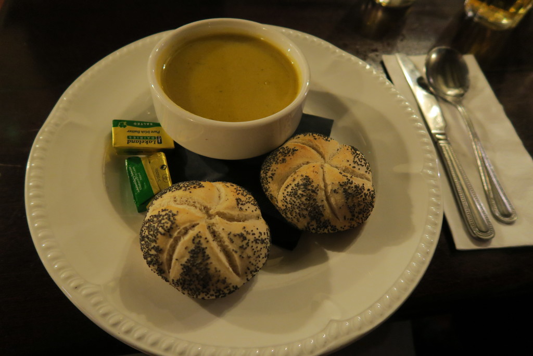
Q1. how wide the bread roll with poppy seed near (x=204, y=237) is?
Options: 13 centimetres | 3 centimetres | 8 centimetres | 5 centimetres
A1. 8 centimetres

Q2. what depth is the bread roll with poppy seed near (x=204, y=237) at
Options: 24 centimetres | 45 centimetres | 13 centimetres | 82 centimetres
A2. 24 centimetres

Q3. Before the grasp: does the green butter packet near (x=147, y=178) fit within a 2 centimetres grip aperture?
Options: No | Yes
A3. No

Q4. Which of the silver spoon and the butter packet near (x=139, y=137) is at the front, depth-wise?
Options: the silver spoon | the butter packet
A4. the butter packet

